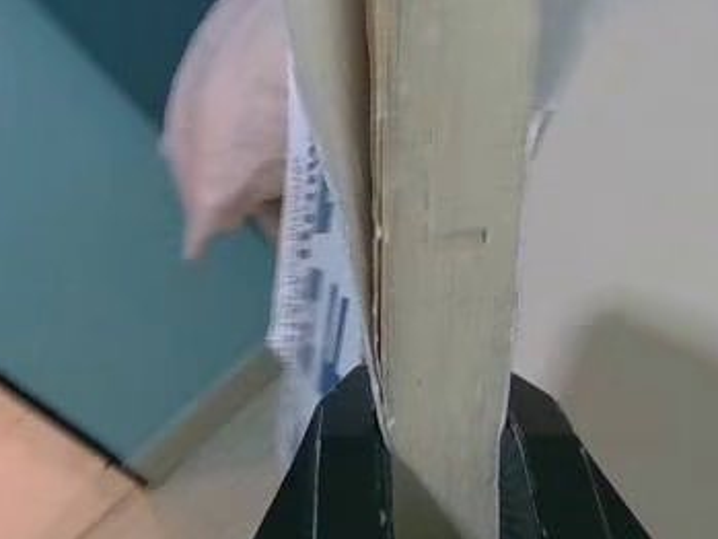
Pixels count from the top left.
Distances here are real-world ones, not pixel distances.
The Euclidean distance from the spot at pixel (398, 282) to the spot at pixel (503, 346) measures 1.1 cm.
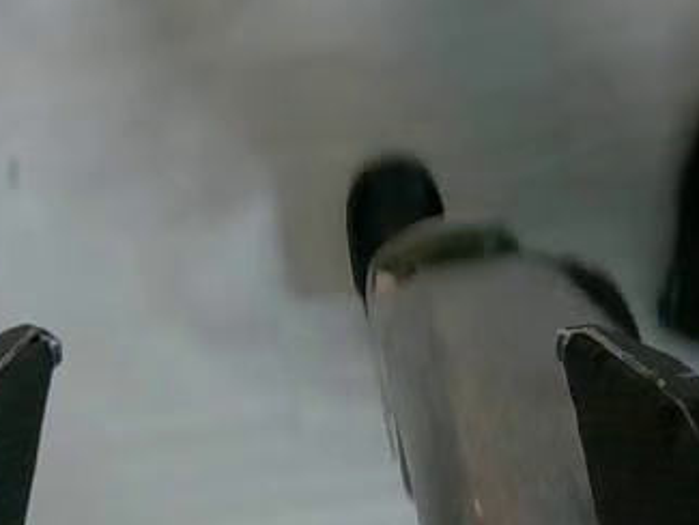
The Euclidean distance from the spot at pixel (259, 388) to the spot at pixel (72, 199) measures 18.1 cm.
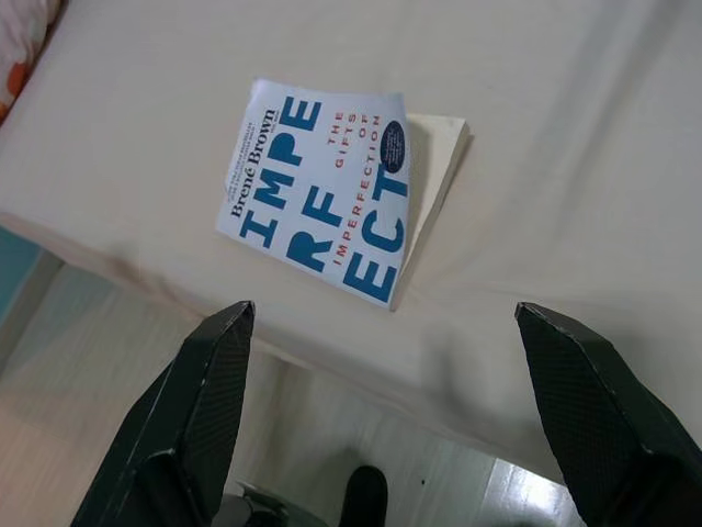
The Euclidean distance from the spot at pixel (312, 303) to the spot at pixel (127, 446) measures 26.4 cm.
